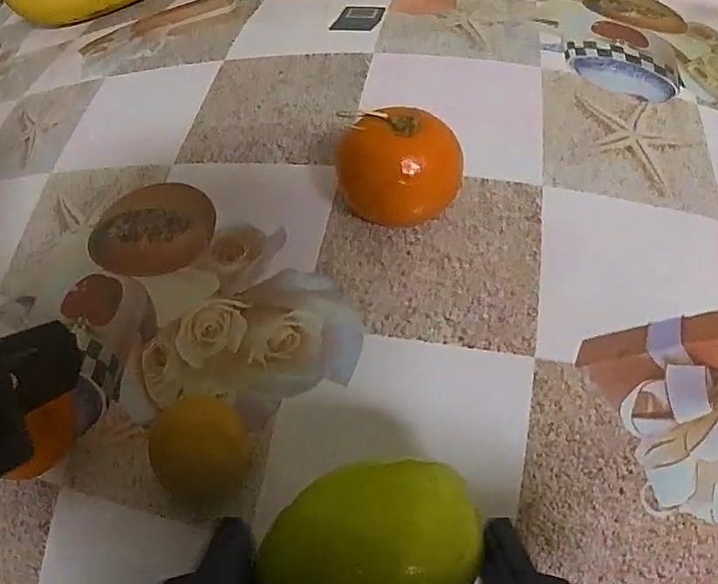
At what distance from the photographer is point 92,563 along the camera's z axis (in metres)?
0.125

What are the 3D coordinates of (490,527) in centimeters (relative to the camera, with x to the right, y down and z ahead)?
(2.8, 4.8, 10.1)

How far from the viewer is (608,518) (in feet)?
0.373

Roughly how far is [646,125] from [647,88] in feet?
0.079

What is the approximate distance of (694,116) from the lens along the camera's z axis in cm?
17.4

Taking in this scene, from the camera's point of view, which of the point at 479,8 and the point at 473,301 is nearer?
the point at 473,301

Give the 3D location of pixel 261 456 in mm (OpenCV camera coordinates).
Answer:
(-26, 43, 134)

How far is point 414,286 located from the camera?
153 mm

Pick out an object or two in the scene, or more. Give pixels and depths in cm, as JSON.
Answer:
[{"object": "big green fruit", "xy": [368, 550], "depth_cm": 8.8}, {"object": "small yellow-orange fruit", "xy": [198, 443], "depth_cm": 11.9}]

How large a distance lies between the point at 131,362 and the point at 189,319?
0.023 meters

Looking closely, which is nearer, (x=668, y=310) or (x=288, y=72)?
(x=668, y=310)

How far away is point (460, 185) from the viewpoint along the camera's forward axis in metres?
0.152

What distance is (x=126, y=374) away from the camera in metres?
0.152

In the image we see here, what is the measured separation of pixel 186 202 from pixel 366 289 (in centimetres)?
7.6

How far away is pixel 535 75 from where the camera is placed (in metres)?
0.190

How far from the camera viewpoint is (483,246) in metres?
0.156

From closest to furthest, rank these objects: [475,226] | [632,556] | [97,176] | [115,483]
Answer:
[632,556] < [115,483] < [475,226] < [97,176]

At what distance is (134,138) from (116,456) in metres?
0.132
